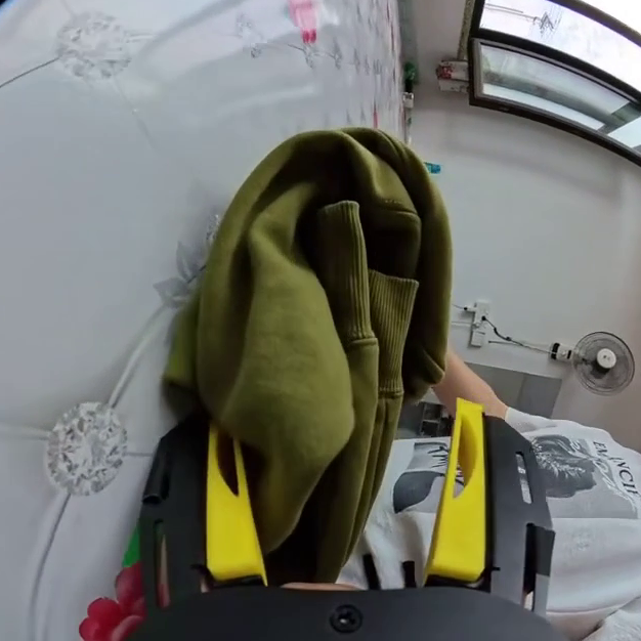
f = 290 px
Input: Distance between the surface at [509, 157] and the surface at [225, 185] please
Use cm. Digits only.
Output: 240.7
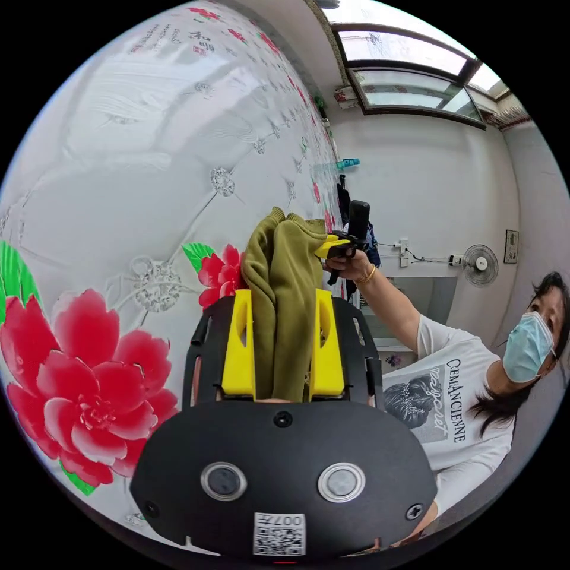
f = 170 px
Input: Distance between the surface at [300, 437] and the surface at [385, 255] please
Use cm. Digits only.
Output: 212.3
